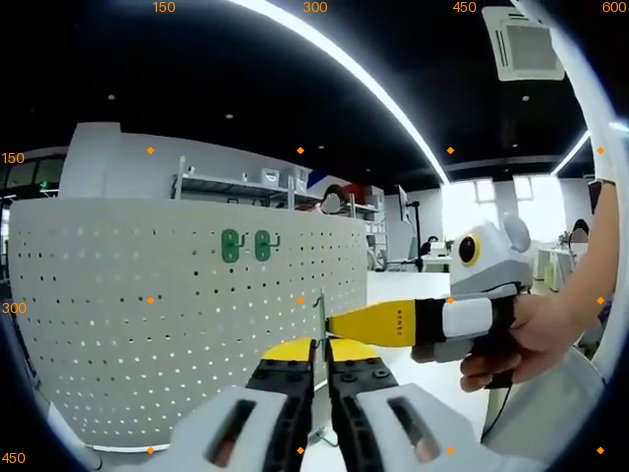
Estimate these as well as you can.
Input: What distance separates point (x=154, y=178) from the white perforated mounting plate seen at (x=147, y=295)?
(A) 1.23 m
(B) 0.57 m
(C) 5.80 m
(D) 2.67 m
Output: D
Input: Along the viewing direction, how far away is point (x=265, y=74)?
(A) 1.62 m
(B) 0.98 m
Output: A
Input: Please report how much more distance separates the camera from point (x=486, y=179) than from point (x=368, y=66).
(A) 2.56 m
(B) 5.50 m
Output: A
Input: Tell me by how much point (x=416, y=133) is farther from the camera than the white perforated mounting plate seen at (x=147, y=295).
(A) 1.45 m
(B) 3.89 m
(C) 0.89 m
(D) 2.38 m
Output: D
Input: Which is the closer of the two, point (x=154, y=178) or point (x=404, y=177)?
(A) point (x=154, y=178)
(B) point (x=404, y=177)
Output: A
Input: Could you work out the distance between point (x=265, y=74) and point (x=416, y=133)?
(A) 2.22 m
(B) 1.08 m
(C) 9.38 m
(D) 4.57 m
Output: A
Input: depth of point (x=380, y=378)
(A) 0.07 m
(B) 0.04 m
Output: A
